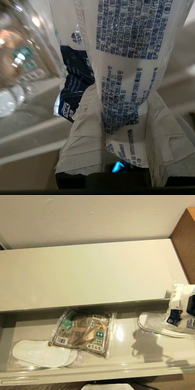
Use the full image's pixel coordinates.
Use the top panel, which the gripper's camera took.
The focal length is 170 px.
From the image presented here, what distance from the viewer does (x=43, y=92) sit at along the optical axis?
52.9 centimetres

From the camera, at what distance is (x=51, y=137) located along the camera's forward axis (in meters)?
0.402

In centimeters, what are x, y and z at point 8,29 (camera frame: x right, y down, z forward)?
(-19.5, -14.9, 39.2)

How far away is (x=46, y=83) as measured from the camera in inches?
20.07

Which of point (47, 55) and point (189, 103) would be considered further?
point (47, 55)

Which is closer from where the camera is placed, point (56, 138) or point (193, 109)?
point (193, 109)

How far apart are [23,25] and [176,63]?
0.330m

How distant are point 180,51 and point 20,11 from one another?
1.114 ft

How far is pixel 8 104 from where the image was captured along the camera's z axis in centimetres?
56.0

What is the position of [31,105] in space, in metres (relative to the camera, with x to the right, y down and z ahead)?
(-0.205, 0.027, 0.554)

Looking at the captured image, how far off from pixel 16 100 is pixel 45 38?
24.0 cm

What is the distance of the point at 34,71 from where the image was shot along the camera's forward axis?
1.485 ft

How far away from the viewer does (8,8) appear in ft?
1.189

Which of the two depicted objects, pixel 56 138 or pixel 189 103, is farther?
pixel 56 138

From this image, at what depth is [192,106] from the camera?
23.9cm

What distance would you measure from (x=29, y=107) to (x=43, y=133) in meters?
0.152

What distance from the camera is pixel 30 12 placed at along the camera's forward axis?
371 mm
